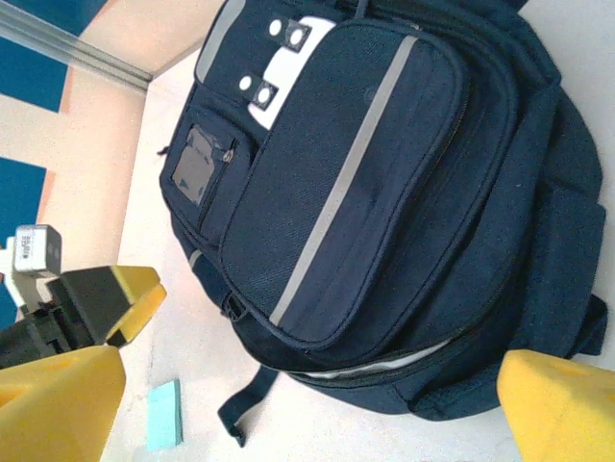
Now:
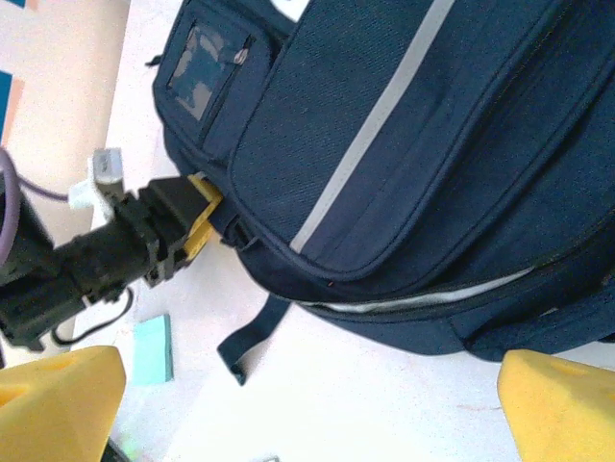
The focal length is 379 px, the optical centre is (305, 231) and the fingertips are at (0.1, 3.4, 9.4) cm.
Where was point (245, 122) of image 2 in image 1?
[232, 211]
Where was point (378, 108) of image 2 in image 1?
[329, 203]
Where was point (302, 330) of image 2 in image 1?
[290, 393]
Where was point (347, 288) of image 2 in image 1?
[319, 355]
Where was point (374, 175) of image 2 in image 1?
[330, 260]
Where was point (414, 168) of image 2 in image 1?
[359, 254]
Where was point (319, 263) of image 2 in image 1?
[293, 334]
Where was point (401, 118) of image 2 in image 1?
[346, 213]
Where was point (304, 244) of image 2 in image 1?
[281, 318]
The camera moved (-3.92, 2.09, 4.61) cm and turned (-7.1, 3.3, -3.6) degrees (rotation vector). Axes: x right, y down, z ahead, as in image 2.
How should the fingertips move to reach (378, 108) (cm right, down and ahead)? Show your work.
Match in image 1: (329, 203)
Lens distortion: small
With the camera's turn undone = (329, 203) rotated by (7.1, -3.3, 3.6) degrees = (311, 156)
Disparity in x = 311 − 378 = -67 px
Pixels from centre = 311 − 305 = 6 px
Depth = (focal length × move right − pixels from centre × move ahead) ÷ disparity = (379 × (-3.92) − 6 × 4.61) ÷ (-67) = (-1485.68 − 27.66) ÷ (-67) = -1513.34 ÷ (-67) = 22.6 cm
Right of the camera = (x − centre x) × depth ÷ focal length = (378 − 305) × 22.6 ÷ 379 = 4.4 cm
Down from the camera = (y − centre y) × depth ÷ focal length = (108 − 231) × 22.6 ÷ 379 = -7.3 cm
From the fingertips = (right, down, depth) − fingertips = (4.4, -7.3, 22.6) − (0.1, 3.4, 9.4) = (4.3, -10.7, 13.2) cm
Between the fingers? no
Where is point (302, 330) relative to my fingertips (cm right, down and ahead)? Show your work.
Match in image 1: (290, 393)
Lens distortion: small
With the camera's turn undone = (290, 393) rotated by (7.1, -3.3, 3.6) degrees = (261, 339)
Disparity in x = 261 − 302 = -41 px
Pixels from centre = 261 − 305 = -44 px
Depth = (focal length × move right − pixels from centre × move ahead) ÷ disparity = (379 × (-3.92) − (-44) × 4.61) ÷ (-41) = (-1485.68 − (-202.84)) ÷ (-41) = -1282.84 ÷ (-41) = 31.3 cm
Right of the camera = (x − centre x) × depth ÷ focal length = (302 − 305) × 31.3 ÷ 379 = -0.2 cm
Down from the camera = (y − centre y) × depth ÷ focal length = (330 − 231) × 31.3 ÷ 379 = 8.2 cm
From the fingertips = (right, down, depth) − fingertips = (-0.2, 8.2, 31.3) − (0.1, 3.4, 9.4) = (-0.3, 4.8, 21.9) cm
Between the fingers? no
